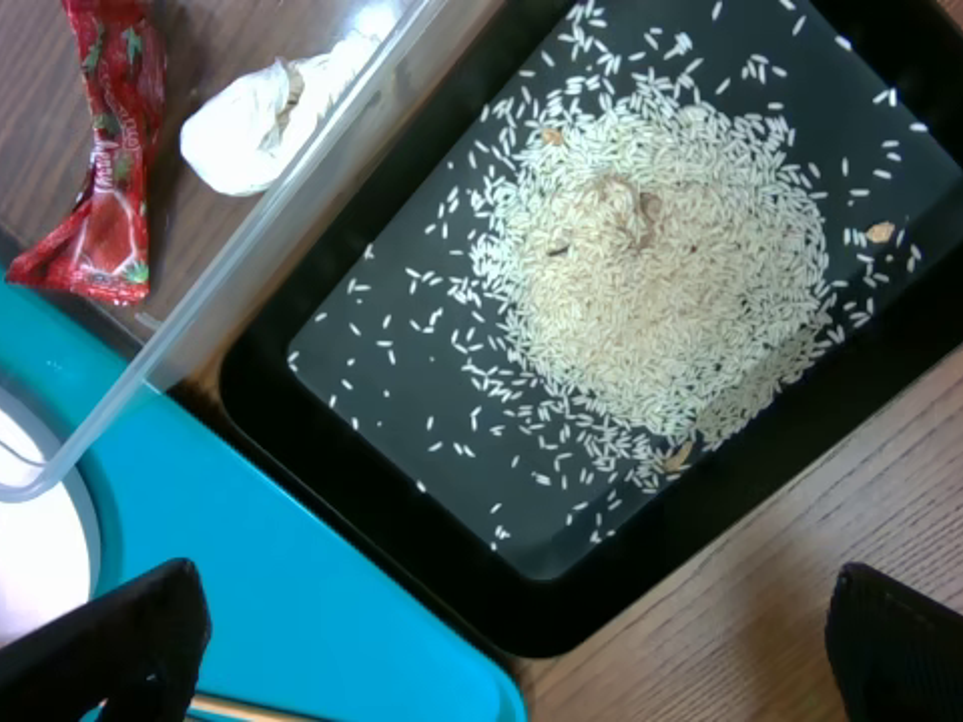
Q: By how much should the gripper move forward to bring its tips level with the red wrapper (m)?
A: Approx. 0.197 meters.
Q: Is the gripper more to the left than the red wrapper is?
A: no
